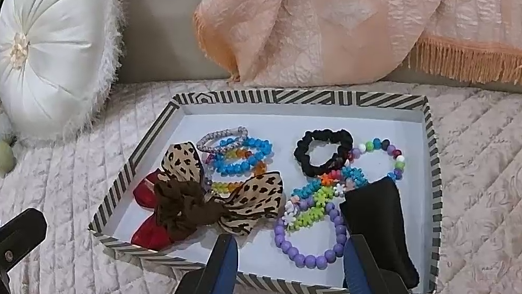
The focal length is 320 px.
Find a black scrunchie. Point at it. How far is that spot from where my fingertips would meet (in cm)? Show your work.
Where the fingertips would meet: at (287, 251), depth: about 12.9 cm
Black scrunchie: at (342, 136), depth: about 33.6 cm
Forward = object depth - fingertip depth = 33.6 - 12.9 = 20.7 cm
Right of the fingertips: about 5.9 cm
Down from the fingertips: about -6.3 cm
Distance = sqrt(forward^2 + right^2 + down^2) = sqrt(20.7^2 + 5.9^2 + (-6.3)^2) = 22.4 cm
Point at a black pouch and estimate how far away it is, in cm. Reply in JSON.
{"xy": [371, 210], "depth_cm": 25.1}
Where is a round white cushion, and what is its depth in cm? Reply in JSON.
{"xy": [56, 39], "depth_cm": 40.1}
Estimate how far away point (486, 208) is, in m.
0.27
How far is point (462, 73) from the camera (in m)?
0.36
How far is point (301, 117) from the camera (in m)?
0.40
